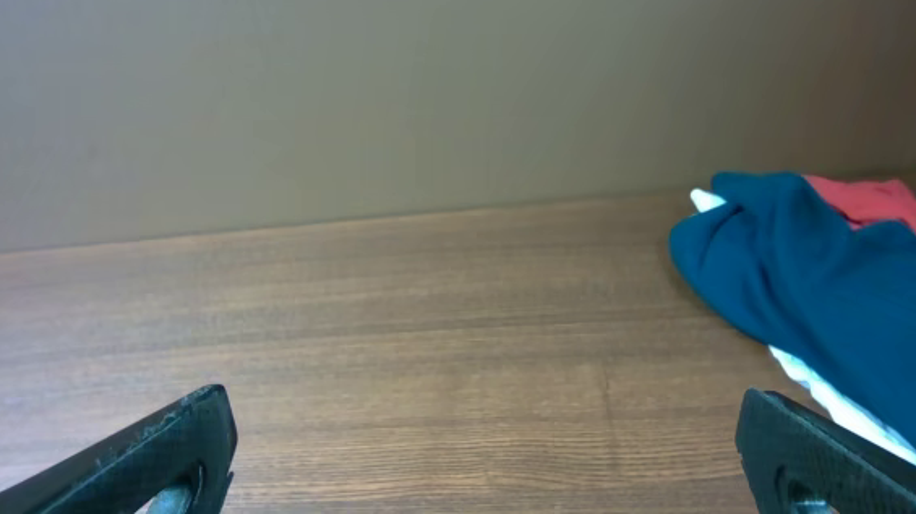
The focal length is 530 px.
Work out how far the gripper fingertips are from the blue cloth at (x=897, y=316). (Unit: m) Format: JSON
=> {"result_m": 0.330}
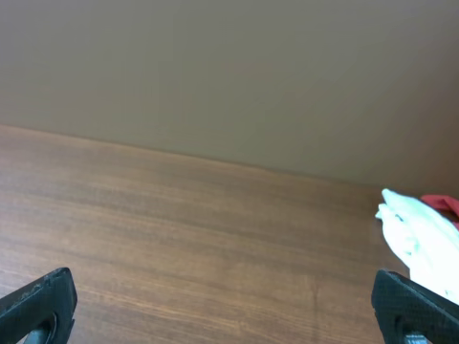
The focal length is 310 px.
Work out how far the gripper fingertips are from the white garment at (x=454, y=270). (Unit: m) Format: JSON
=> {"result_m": 0.394}
